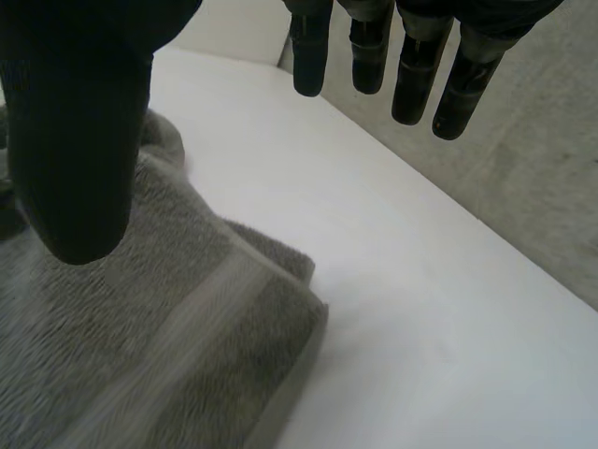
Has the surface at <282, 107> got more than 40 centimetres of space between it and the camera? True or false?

True

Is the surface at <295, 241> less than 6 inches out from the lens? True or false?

False

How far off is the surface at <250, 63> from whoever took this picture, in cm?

87.7 centimetres

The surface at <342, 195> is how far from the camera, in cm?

49.7 centimetres

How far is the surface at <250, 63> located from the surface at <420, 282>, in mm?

693 millimetres

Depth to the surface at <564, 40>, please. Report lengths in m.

0.517 metres

